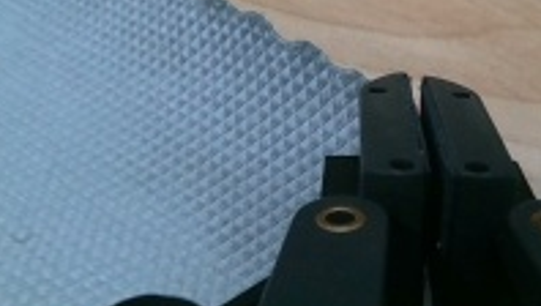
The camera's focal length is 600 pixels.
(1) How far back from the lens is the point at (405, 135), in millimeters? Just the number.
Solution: 84
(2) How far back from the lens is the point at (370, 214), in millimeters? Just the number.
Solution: 71
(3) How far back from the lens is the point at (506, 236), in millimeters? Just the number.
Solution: 68
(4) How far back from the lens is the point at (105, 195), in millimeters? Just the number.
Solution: 119
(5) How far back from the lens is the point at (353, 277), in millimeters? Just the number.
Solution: 62
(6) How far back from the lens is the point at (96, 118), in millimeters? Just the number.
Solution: 134
